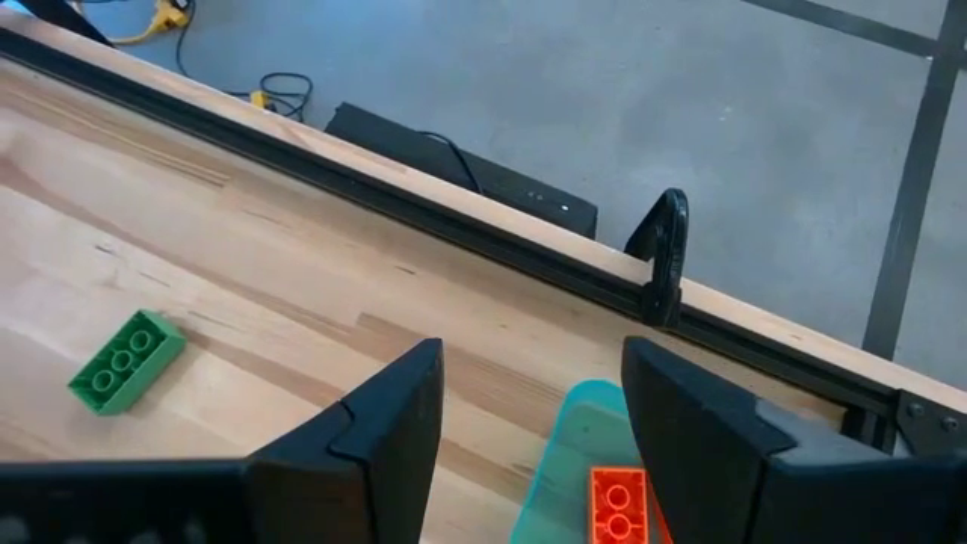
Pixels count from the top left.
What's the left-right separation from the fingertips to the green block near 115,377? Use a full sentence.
Compared with the fingertips, the green block near 115,377 sits off to the side by 261 millimetres to the left.
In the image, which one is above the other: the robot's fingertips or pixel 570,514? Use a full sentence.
In the image, the robot's fingertips are above pixel 570,514.
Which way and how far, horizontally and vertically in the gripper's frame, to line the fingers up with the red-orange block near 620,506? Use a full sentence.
In the gripper's frame, pointing the fingers straight at the red-orange block near 620,506 calls for a shift of 67 millimetres to the right and 182 millimetres down.
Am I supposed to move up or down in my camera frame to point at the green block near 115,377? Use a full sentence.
In the wrist camera image, pointing straight at the green block near 115,377 requires the gripper to move down.
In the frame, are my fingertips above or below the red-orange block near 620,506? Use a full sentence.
The fingertips appear above the red-orange block near 620,506 in the frame.
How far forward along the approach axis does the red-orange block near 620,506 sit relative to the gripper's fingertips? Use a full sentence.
Projected onto the approach axis, the distance from the fingertips to the red-orange block near 620,506 comes to 132 millimetres.
